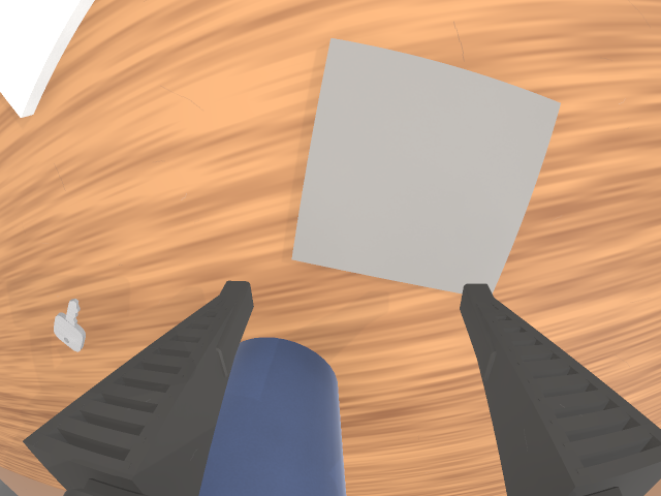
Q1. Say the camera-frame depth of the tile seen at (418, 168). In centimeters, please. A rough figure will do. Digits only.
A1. 12

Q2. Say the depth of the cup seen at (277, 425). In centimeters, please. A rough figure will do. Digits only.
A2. 11

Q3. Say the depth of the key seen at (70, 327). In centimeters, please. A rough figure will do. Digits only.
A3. 17

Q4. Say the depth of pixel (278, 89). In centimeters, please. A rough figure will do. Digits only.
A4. 12

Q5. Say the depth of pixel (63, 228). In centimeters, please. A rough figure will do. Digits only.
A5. 15

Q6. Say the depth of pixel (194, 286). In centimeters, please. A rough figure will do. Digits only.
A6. 16

